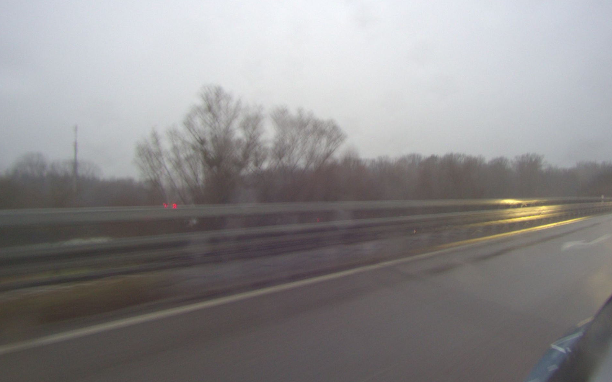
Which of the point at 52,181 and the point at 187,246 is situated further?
the point at 187,246

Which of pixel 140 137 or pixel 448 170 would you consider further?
pixel 140 137

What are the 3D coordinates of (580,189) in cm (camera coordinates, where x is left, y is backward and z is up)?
(-5107, -6000, 30)

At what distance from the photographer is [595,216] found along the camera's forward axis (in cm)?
1988

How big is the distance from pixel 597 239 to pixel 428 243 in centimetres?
618

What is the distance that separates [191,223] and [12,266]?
51707 millimetres

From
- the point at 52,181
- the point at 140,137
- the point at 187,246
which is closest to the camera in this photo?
the point at 52,181

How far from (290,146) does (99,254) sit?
1312 inches

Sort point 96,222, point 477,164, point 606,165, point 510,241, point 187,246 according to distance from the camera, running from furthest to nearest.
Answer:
point 606,165 > point 187,246 > point 477,164 > point 510,241 > point 96,222

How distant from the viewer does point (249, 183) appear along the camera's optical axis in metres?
51.5

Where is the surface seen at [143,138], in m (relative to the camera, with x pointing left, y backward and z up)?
(24.27, -47.67, 7.52)

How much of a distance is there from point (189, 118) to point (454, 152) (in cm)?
3178

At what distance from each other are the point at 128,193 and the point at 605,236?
47.1 meters

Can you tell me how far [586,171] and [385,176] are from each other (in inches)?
1719

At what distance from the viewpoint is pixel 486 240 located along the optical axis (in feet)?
32.5

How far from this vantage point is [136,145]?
5393 centimetres

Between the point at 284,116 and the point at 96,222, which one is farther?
the point at 96,222

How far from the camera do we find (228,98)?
2088 mm

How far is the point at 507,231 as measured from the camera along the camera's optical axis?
38.3ft

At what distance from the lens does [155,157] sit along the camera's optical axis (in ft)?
159

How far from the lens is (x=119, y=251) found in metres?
44.4

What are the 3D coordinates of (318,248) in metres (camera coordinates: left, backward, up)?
(-0.96, -25.56, -4.37)

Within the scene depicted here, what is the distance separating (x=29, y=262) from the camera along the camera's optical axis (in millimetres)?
43343
